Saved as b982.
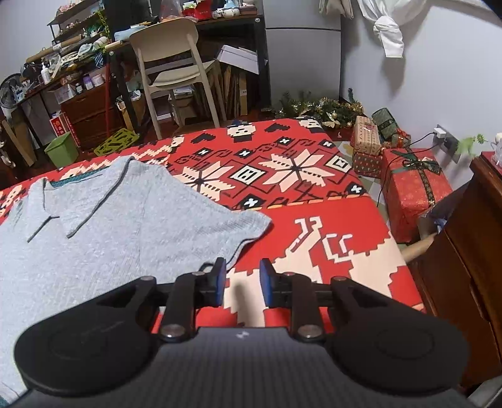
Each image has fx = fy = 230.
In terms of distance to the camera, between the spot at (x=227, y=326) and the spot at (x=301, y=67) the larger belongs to the spot at (x=301, y=67).
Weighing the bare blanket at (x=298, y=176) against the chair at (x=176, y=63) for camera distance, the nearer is the bare blanket.
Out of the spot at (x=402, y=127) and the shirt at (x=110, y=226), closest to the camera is the shirt at (x=110, y=226).
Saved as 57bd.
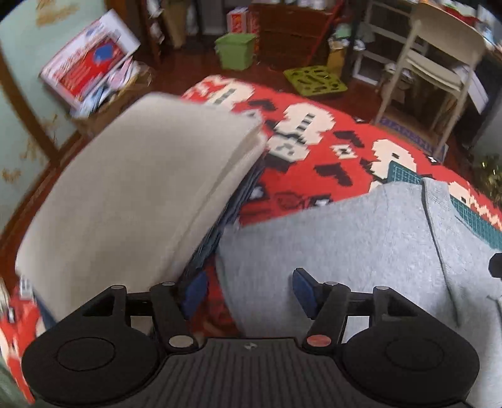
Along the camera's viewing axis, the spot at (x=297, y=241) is 0.198 m out.
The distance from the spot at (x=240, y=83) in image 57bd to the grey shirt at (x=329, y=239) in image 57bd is 0.291 m.
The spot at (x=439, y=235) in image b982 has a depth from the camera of 0.466 m.
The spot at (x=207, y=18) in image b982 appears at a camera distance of 1.090 m.
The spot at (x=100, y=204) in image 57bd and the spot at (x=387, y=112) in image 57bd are 1.453 m apart.
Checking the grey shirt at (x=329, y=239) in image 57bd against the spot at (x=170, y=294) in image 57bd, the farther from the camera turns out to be the grey shirt at (x=329, y=239) in image 57bd.
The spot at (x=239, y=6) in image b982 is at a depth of 1.053 m.
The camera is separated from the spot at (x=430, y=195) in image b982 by 0.568 m.
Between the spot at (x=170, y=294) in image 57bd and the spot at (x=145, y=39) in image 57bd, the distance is 1.893 m.
